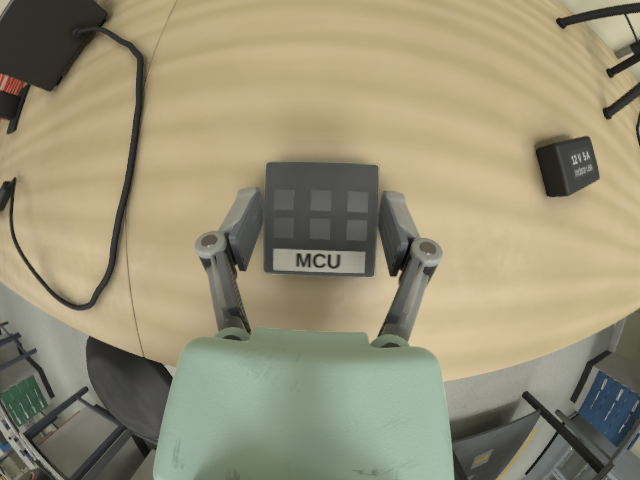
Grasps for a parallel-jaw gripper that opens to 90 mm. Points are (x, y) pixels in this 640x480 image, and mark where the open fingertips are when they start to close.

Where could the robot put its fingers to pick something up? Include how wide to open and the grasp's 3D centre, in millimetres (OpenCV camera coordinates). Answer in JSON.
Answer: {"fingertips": [[555, 134], [571, 197]], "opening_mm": 75, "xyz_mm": [279, -85, 166]}

